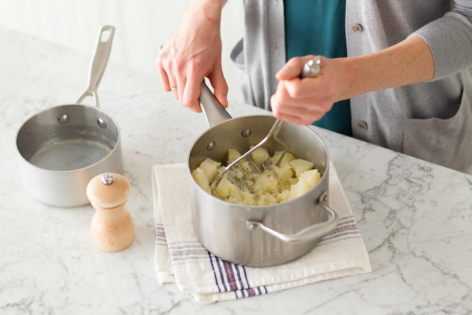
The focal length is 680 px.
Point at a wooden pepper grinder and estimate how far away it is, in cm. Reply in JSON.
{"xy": [110, 212], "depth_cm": 91.9}
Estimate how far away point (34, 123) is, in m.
1.054
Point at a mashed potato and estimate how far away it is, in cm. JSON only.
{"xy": [257, 182], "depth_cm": 96.8}
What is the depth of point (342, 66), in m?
0.882
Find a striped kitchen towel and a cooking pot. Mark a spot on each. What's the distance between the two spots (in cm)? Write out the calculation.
Striped kitchen towel: pixel (235, 276), depth ≈ 90.9 cm
Cooking pot: pixel (264, 220), depth ≈ 85.0 cm
Difference in the image plane ≈ 8.9 cm
Depth difference = 90.9 - 85.0 = 5.9 cm
Straight-line distance = √(difference in the image plane² + depth difference²) = √(8.9² + 5.9²) = 10.7 cm
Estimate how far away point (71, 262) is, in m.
0.941
